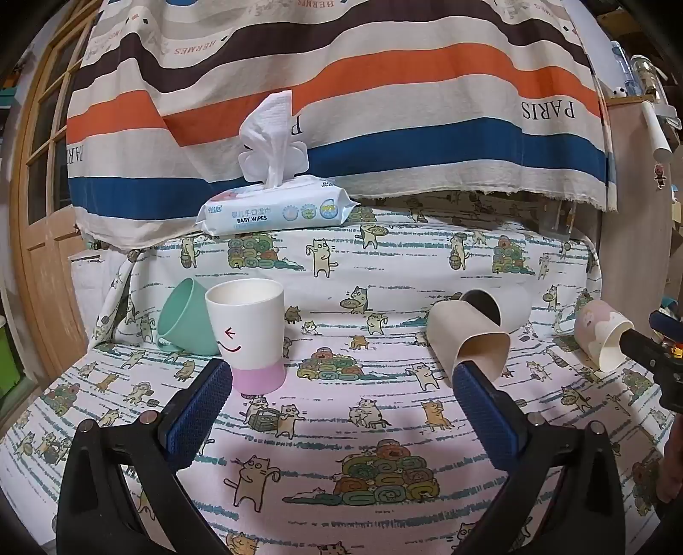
Of the striped hanging cloth at <342, 86> and the cloth-covered table at <342, 448>, the shallower in depth is the cloth-covered table.
The estimated distance from the smiley at <247, 337> to the cloth-covered table at <342, 448> is 125 mm.
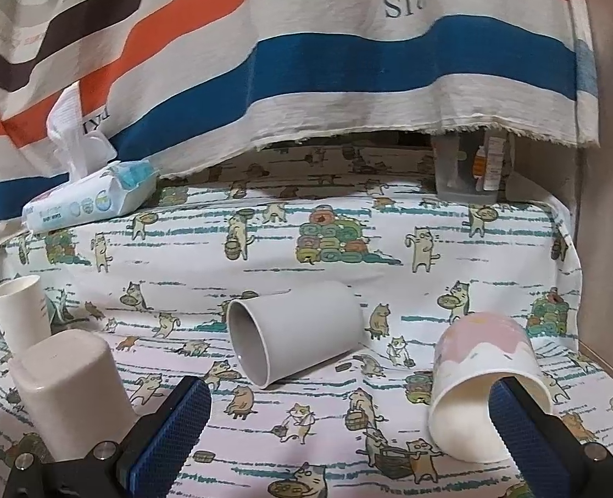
The estimated distance from point <287, 346> to point <266, 309> is 34 mm.
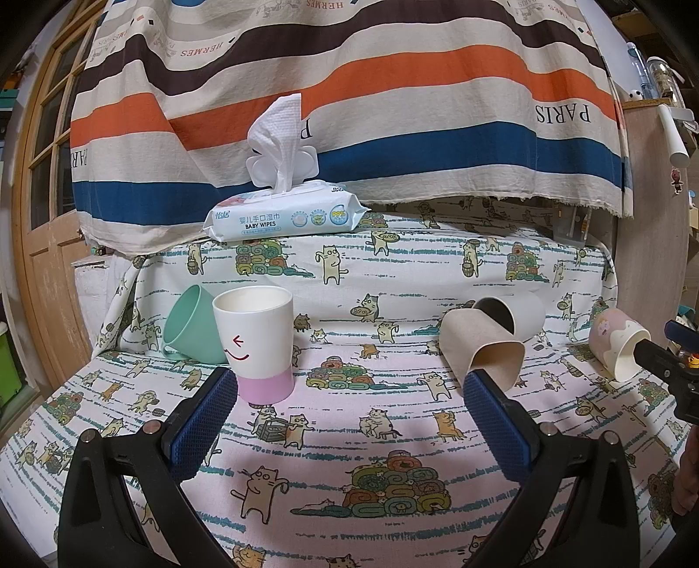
The estimated distance from the cat-print cloth at <350, 437> to point <415, 453> is 58 mm.
